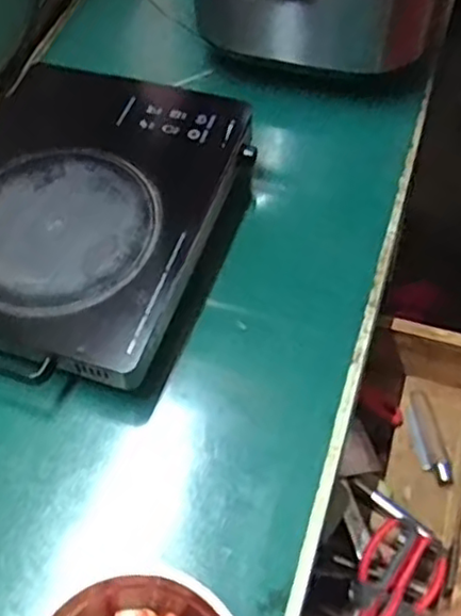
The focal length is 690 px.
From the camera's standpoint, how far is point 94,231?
756mm

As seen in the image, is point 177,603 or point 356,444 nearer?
point 177,603

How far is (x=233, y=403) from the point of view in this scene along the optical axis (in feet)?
2.352

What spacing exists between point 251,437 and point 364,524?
7.17 inches

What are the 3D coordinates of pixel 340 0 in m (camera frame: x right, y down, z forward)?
(0.137, -0.386, 0.867)

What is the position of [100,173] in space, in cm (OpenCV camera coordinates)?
(-15.6, -16.2, 81.6)

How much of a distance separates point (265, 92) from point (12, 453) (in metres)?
0.645

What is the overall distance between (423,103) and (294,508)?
637 millimetres

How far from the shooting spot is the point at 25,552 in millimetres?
636

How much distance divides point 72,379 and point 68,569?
0.193m

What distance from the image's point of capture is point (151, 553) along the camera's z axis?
62.7 centimetres

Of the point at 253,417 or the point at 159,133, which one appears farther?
the point at 159,133

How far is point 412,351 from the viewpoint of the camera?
2.859 ft

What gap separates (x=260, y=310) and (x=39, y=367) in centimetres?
26.2

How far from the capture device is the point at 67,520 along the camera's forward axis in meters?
0.656

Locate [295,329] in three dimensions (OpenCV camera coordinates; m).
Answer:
(0.076, 0.025, 0.837)

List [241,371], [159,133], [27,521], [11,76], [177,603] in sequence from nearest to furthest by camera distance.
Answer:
1. [177,603]
2. [27,521]
3. [241,371]
4. [159,133]
5. [11,76]

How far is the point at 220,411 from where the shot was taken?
2.331ft

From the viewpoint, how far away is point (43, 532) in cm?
64.6

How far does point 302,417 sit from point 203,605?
0.233 metres

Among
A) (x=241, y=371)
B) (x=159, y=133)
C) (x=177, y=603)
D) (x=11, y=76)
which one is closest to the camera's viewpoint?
(x=177, y=603)

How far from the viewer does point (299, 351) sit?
31.93 inches

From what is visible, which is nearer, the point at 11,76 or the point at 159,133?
the point at 159,133
